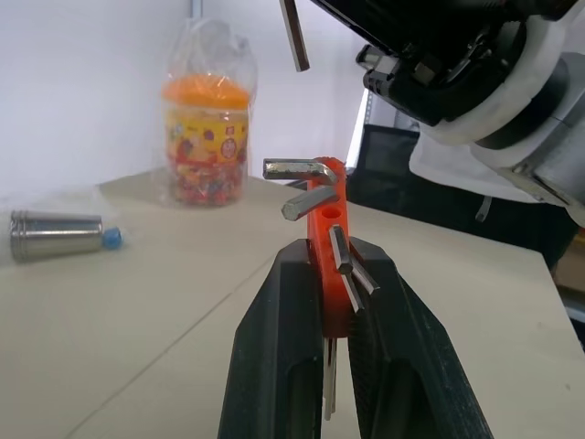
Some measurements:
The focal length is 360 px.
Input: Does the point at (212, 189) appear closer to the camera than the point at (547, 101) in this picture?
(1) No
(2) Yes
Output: (1) No
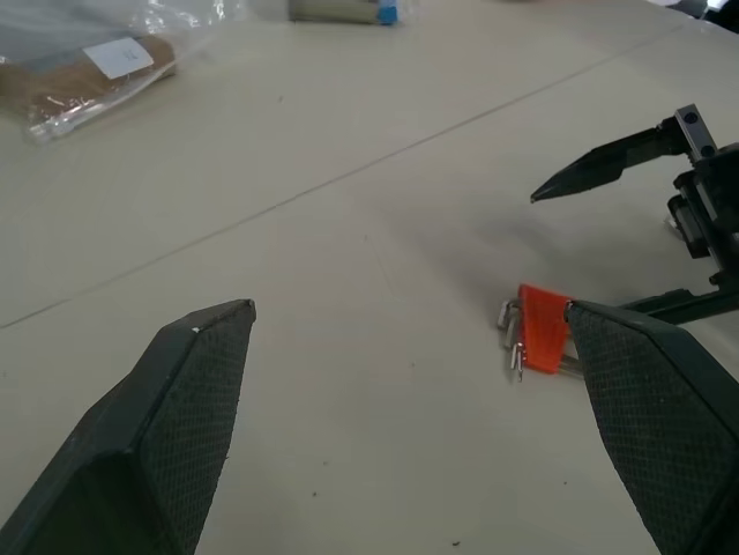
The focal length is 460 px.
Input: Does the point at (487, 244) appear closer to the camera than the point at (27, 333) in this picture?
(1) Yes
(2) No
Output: (2) No
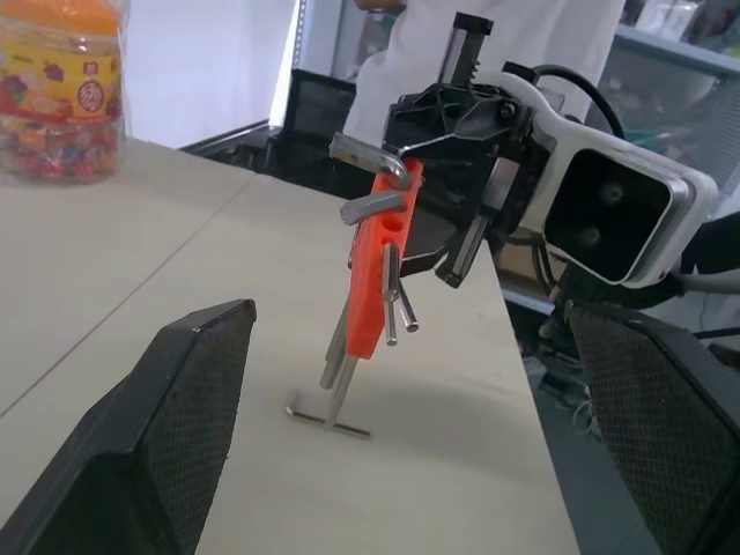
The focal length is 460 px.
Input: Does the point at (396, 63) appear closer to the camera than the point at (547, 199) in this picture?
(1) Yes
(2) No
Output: (2) No
